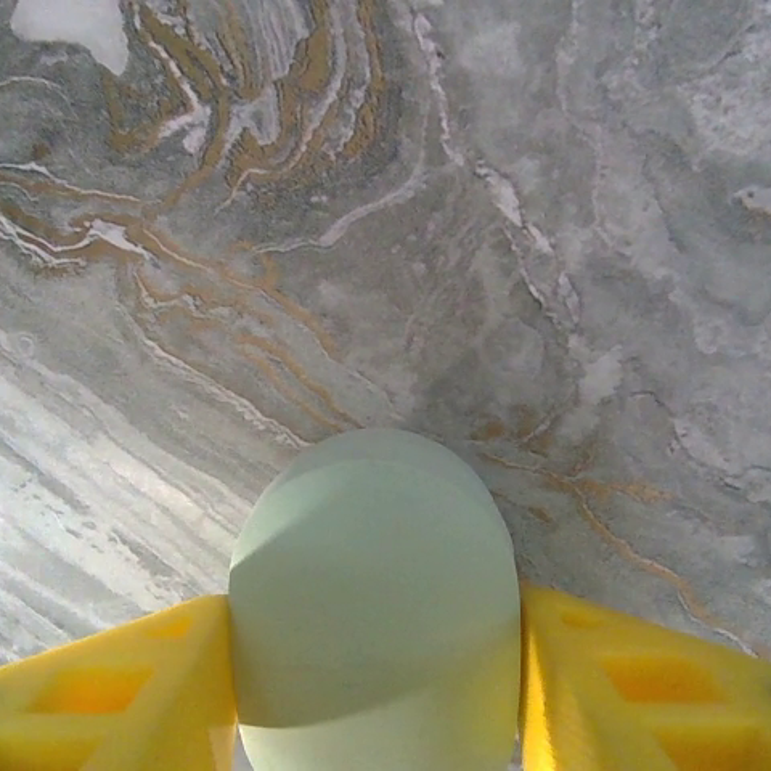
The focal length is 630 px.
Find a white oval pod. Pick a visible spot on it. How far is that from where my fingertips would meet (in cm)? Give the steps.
Where the fingertips would meet: at (375, 623), depth: about 9.3 cm
White oval pod: at (375, 590), depth: about 8.0 cm
Forward = object depth - fingertip depth = 8.0 - 9.3 = -1.3 cm
Right of the fingertips: about 0.0 cm
Down from the fingertips: about -0.9 cm
Straight-line distance = sqrt(forward^2 + right^2 + down^2) = sqrt((-1.3)^2 + 0.0^2 + (-0.9)^2) = 1.6 cm
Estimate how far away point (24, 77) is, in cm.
10.5
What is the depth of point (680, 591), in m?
0.105
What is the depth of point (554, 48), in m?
0.092
